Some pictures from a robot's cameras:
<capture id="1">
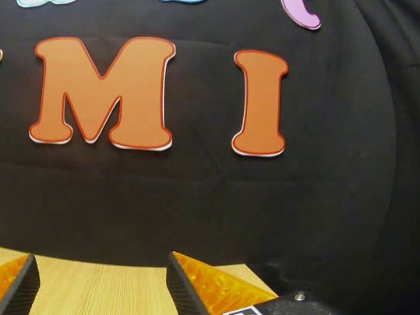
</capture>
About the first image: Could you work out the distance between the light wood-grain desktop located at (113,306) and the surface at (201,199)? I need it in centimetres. 32.8cm
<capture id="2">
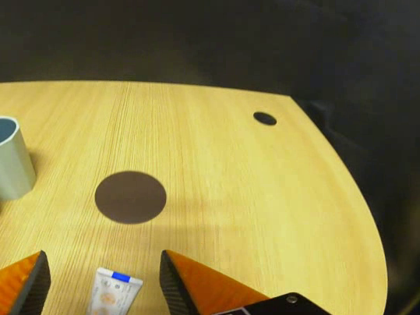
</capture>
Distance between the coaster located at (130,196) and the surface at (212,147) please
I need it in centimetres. 17.9cm
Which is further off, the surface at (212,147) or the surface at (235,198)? the surface at (212,147)
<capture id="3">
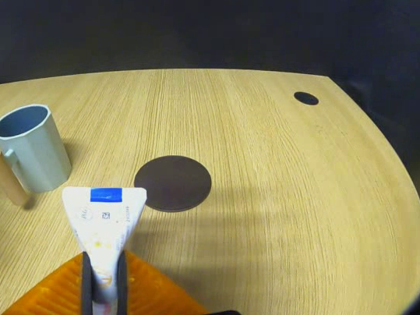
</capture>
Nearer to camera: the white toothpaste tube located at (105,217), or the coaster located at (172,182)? the white toothpaste tube
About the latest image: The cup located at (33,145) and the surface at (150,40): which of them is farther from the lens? the surface at (150,40)
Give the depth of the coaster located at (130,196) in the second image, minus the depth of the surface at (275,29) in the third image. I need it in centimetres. -21.6cm
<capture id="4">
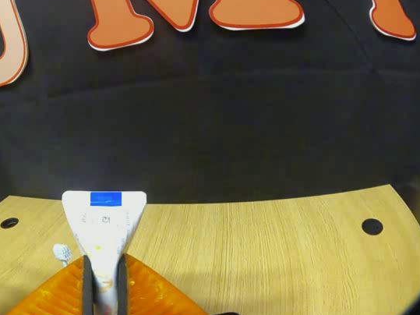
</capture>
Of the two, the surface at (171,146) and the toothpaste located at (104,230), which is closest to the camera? the toothpaste located at (104,230)
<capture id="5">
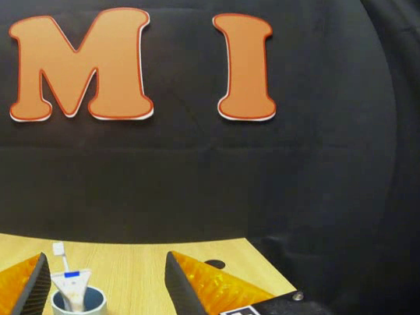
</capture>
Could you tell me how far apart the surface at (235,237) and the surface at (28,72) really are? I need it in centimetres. 76.0cm
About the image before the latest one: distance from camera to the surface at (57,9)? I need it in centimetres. 31.7cm
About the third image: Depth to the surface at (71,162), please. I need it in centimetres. 31.6cm
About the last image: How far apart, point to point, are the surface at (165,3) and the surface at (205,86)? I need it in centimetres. 25.9cm
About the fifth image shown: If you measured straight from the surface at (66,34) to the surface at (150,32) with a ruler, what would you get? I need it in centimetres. 20.9cm
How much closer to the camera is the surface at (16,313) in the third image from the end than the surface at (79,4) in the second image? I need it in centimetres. 33.5cm
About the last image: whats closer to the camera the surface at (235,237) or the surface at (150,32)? the surface at (150,32)
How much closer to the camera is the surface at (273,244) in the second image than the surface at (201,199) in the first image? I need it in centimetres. 25.4cm
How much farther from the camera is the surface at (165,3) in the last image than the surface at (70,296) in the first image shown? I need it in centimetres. 9.4cm
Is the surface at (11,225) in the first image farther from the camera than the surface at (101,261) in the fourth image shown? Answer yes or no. yes
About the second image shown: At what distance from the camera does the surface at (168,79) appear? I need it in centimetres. 59.3cm
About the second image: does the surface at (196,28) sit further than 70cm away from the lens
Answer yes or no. no
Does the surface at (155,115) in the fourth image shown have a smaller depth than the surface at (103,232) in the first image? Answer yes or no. yes
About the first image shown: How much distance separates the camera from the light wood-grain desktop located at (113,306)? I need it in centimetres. 41.8cm
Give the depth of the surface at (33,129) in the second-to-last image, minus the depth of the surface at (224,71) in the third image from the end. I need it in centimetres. -12.8cm
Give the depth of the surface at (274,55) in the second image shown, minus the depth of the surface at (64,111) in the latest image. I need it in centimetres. 7.8cm
